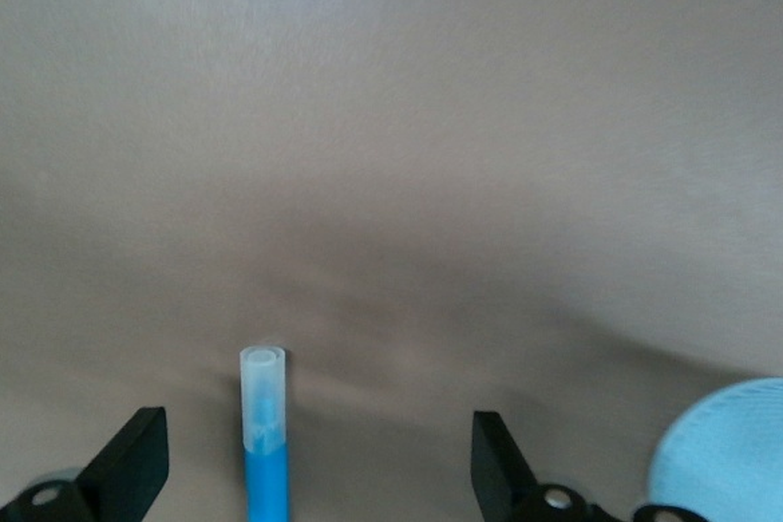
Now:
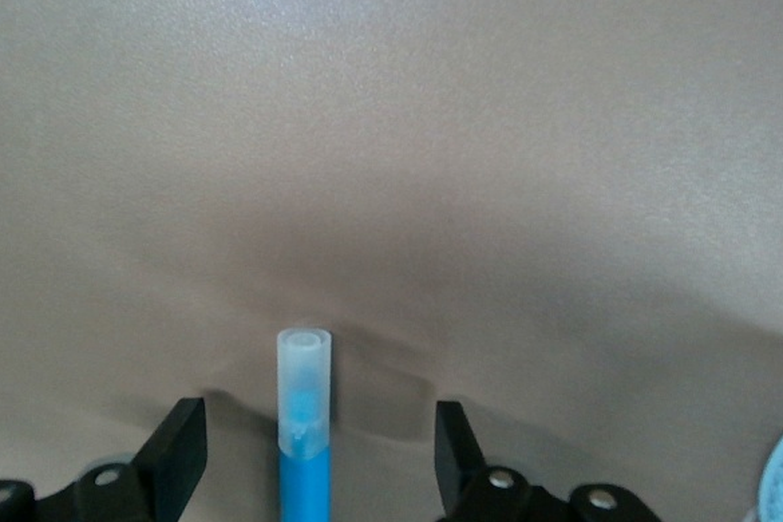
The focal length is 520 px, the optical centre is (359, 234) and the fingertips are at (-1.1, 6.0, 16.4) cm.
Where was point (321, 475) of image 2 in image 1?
[280, 467]
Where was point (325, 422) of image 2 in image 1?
[281, 423]
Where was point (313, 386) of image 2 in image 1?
[271, 393]
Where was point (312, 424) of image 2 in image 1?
[270, 426]
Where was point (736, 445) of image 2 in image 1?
[628, 441]
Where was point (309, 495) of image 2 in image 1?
[269, 484]
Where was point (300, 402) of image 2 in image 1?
[259, 407]
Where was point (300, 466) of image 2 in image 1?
[260, 460]
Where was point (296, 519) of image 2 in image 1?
[258, 504]
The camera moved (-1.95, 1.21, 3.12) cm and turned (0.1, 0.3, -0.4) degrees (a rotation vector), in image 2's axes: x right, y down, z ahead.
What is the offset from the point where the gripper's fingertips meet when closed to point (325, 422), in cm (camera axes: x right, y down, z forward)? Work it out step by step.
Match in image 1: (281, 423)
Lens distortion: small
With the camera's turn undone = (281, 423) rotated by (-0.1, -0.3, 0.4) degrees = (277, 424)
Shift in x = 277 − 325 = -48 px
Pixels from centre = 277 − 359 = -82 px
Depth = (focal length × move right − pixels from centre × move ahead) / shift = (520 × (-1.95) − (-82) × 3.12) / (-48) = (-1014 − (-255.84)) / (-48) = -758.16 / (-48) = 15.8 cm
Right of the camera = (x − centre x) × depth / focal length = (325 − 359) × 15.8 / 520 = -1.0 cm
Down from the camera = (y − centre y) × depth / focal length = (422 − 234) × 15.8 / 520 = 5.7 cm
Offset = (right, down, depth) − fingertips = (-1.0, 5.7, 15.8) − (-1.1, 6.0, 16.4) = (0.1, -0.3, -0.6) cm
Would the fingertips close on that exact spot? yes
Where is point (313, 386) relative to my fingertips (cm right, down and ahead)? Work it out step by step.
Match in image 1: (271, 393)
Lens distortion: small
With the camera's turn undone = (271, 393) rotated by (-0.1, -0.3, 0.4) degrees = (267, 394)
Shift in x = 267 − 313 = -46 px
Pixels from centre = 267 − 359 = -92 px
Depth = (focal length × move right − pixels from centre × move ahead) / shift = (520 × (-1.95) − (-92) × 3.12) / (-46) = (-1014 − (-287.04)) / (-46) = -726.96 / (-46) = 15.8 cm
Right of the camera = (x − centre x) × depth / focal length = (313 − 359) × 15.8 / 520 = -1.4 cm
Down from the camera = (y − centre y) × depth / focal length = (386 − 234) × 15.8 / 520 = 4.6 cm
Offset = (right, down, depth) − fingertips = (-1.4, 4.6, 15.8) − (-1.1, 6.0, 16.4) = (-0.3, -1.4, -0.6) cm
Would the fingertips close on that exact spot? maybe
